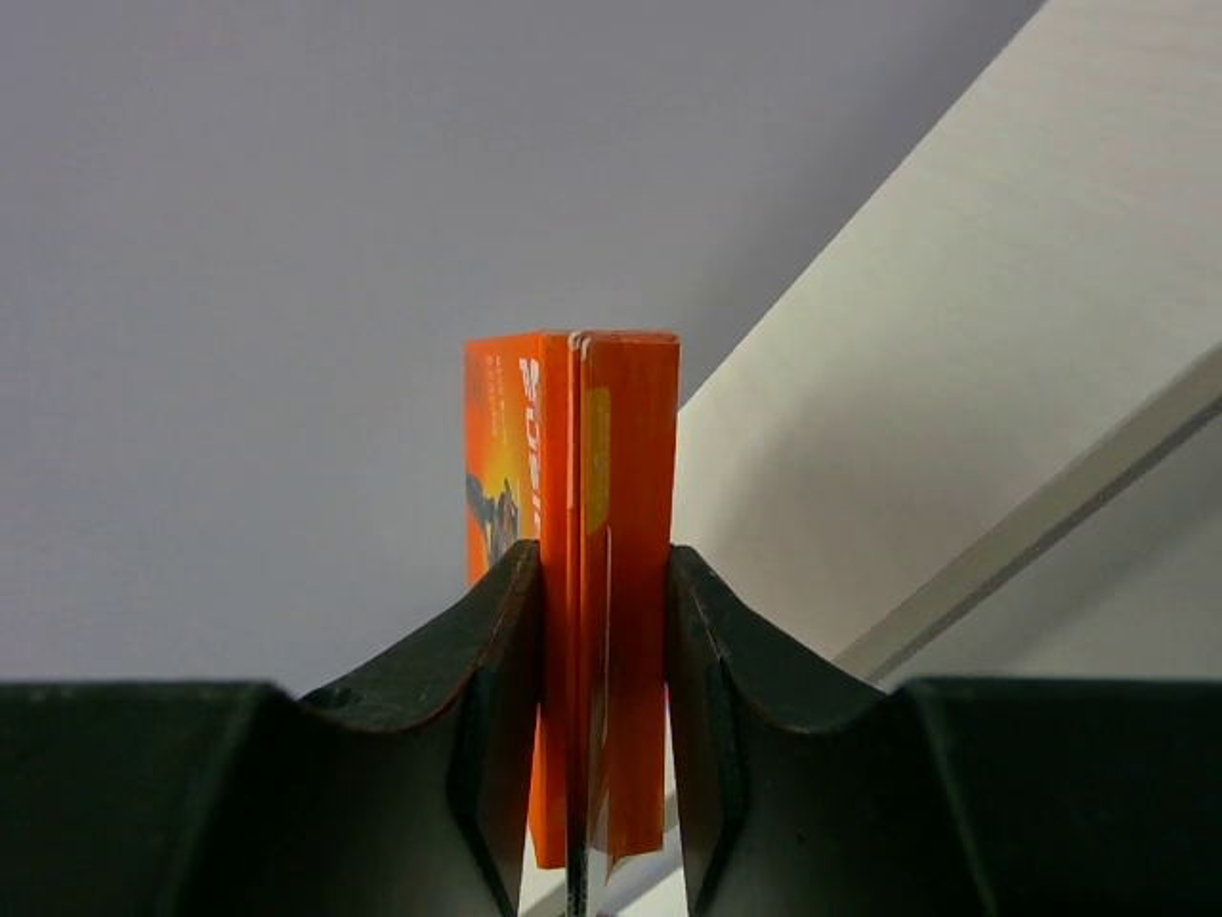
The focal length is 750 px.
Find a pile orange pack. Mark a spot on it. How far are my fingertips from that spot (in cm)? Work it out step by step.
Where the fingertips would meet: at (592, 550), depth ≈ 14.9 cm
Pile orange pack: at (569, 411), depth ≈ 12.1 cm
Ahead = object depth - fingertip depth = 12.1 - 14.9 = -2.8 cm
Right of the fingertips ≈ -0.3 cm
Down from the fingertips ≈ -2.6 cm
Straight-line distance = sqrt(ahead^2 + right^2 + down^2) = sqrt((-2.8)^2 + (-0.3)^2 + (-2.6)^2) = 3.8 cm
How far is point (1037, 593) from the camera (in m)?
0.498
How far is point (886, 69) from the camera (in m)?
0.367
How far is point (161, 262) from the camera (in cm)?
38.4
